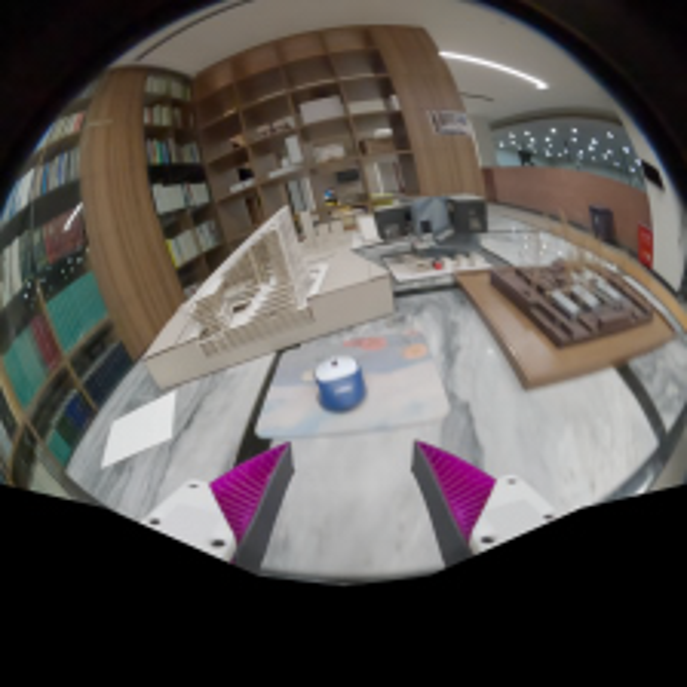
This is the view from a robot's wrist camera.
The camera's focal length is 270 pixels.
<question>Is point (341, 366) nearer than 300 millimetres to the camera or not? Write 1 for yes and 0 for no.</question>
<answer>0</answer>
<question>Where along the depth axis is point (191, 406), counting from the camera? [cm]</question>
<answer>42.0 centimetres.</answer>
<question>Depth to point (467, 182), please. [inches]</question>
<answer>85.1 inches.</answer>
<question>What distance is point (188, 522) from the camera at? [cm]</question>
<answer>6.6 centimetres.</answer>
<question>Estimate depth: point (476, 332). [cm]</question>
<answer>42.8 centimetres.</answer>
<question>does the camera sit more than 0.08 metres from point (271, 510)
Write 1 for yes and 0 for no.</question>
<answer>1</answer>
